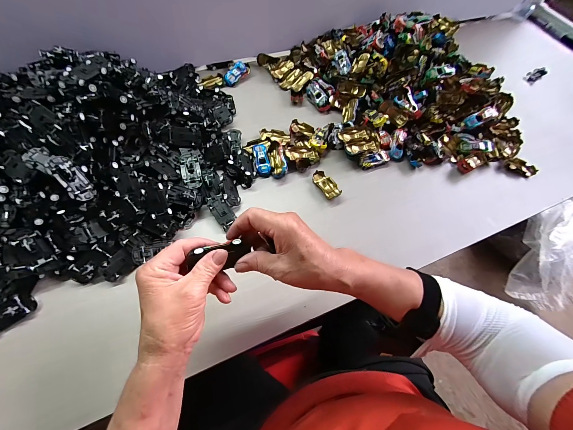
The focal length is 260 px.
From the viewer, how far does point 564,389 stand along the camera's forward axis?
0.654 feet

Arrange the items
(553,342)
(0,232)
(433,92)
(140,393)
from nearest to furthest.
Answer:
(140,393)
(553,342)
(0,232)
(433,92)

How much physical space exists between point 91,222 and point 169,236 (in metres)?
0.104

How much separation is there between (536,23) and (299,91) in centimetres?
88.9

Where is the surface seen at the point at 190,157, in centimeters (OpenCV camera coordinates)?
(-16.1, -9.7, 43.3)

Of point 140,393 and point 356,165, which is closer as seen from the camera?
point 140,393

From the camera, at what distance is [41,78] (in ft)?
1.265

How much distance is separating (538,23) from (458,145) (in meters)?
0.709

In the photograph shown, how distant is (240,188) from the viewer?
465mm

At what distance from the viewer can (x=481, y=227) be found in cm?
48.5

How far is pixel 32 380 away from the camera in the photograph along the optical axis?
34.5 centimetres

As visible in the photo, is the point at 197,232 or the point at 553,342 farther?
the point at 197,232

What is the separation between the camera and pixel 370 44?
569mm

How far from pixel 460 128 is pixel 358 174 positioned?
0.842 ft

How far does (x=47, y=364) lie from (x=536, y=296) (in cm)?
161.9

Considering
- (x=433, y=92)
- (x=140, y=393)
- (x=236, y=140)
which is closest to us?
(x=140, y=393)

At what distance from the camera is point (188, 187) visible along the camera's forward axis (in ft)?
1.379

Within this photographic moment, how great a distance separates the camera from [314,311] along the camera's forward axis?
0.377 m

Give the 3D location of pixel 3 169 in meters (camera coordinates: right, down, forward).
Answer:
(-0.374, -0.061, 0.342)

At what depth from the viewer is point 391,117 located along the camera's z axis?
21.12 inches

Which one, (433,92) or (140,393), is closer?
(140,393)

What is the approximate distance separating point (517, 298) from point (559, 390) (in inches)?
49.48

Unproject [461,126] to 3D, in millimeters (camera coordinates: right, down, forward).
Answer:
(370, -187, 547)
